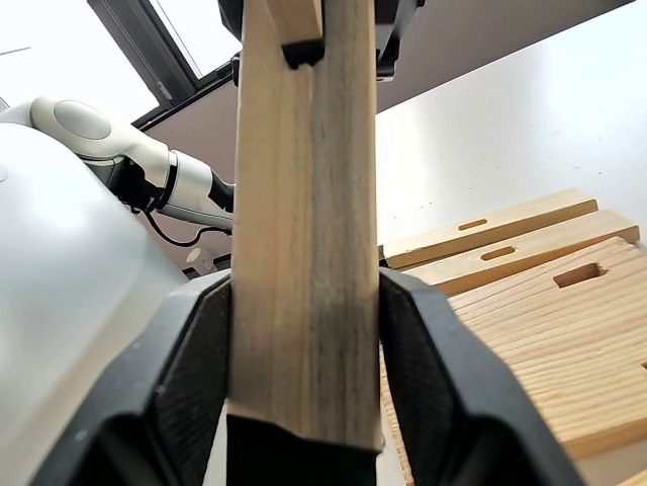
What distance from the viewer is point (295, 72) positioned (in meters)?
0.10

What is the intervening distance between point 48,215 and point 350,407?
0.717 ft

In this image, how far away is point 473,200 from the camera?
0.41 meters

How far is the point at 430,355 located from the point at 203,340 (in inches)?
1.98

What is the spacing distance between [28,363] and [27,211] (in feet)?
0.29

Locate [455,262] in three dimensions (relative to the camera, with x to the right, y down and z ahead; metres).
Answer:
(0.143, 0.002, 0.322)

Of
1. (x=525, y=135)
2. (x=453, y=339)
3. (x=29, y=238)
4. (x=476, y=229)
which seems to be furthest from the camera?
(x=525, y=135)

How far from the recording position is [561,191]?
1.070ft

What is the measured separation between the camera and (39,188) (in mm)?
192

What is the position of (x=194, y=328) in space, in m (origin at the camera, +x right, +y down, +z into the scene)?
(-0.027, 0.015, 0.068)

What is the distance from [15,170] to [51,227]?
0.04 meters

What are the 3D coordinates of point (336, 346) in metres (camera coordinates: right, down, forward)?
(0.005, 0.023, 0.082)

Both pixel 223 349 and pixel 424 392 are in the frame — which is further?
pixel 223 349

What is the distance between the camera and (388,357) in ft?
0.28

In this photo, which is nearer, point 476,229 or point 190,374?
point 190,374

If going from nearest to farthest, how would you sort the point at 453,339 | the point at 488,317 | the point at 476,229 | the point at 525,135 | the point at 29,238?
the point at 453,339
the point at 29,238
the point at 488,317
the point at 476,229
the point at 525,135

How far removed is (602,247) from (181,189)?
40.8 centimetres

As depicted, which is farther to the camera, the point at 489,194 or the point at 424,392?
the point at 489,194

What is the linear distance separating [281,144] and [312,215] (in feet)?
0.09

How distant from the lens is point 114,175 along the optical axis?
0.30 m

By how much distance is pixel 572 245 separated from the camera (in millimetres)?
273

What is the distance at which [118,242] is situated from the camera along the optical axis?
22.5cm

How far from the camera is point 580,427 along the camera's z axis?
18.4 cm
